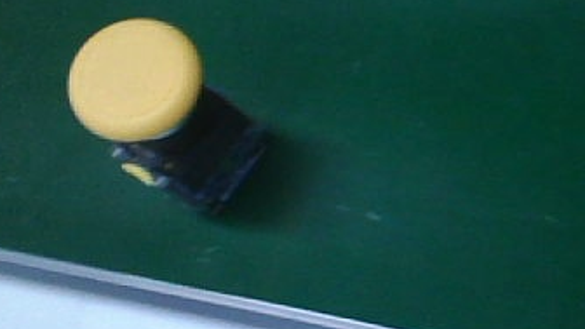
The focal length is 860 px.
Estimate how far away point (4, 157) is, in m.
0.318
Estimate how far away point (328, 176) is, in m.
0.308
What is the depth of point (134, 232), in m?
0.304
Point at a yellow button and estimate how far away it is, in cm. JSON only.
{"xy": [134, 80], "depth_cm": 24.0}
